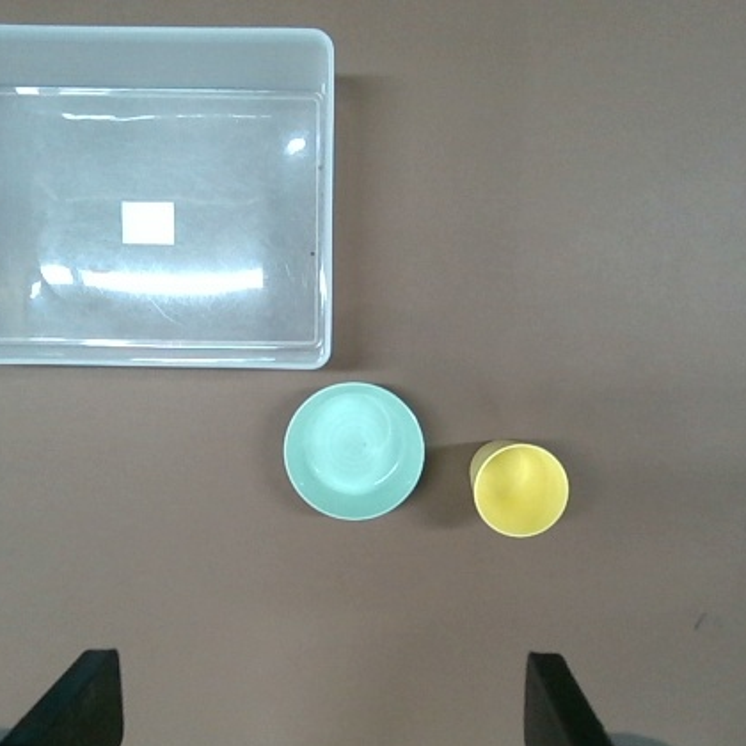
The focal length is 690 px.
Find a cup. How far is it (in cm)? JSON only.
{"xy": [521, 484], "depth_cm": 59.0}
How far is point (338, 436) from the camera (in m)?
0.63
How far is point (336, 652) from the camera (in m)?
0.66
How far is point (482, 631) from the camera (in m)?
0.66
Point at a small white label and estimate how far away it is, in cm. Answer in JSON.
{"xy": [144, 221], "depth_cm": 59.6}
